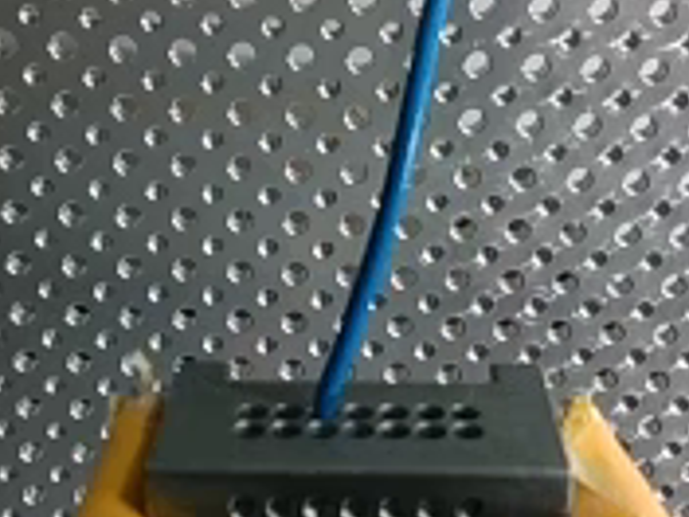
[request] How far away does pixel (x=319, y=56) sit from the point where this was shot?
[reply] 39.9 centimetres.
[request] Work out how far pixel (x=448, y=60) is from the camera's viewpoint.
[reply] 40.1 centimetres.
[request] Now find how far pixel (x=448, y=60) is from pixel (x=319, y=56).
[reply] 4.4 centimetres.
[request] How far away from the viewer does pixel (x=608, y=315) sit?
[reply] 44.0 centimetres.
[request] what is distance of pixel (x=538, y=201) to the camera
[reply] 42.2 centimetres.
